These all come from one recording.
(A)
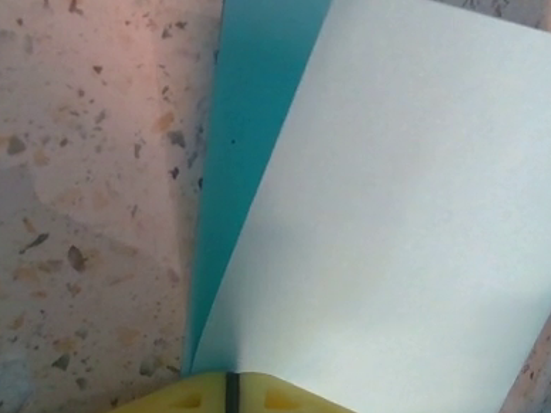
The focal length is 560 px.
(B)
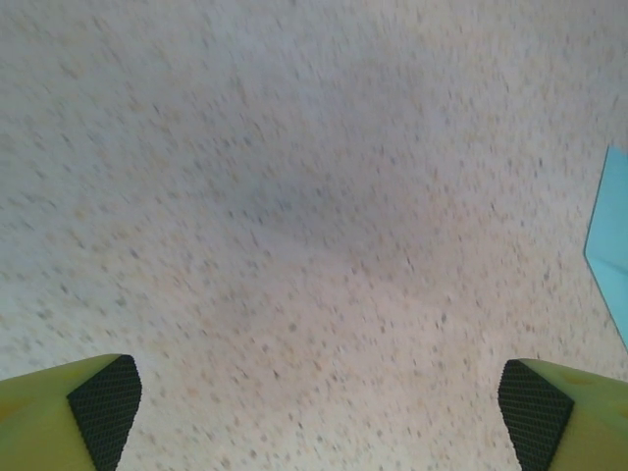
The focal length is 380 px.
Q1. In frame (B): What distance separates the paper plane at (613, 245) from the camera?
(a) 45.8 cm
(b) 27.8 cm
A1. (b) 27.8 cm

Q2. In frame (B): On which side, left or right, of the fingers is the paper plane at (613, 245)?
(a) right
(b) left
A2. (a) right

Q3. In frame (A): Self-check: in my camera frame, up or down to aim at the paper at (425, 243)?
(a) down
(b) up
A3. (b) up

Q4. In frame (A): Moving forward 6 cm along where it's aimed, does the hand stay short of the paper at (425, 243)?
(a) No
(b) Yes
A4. (a) No

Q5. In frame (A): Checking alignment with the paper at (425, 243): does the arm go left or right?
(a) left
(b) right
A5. (b) right

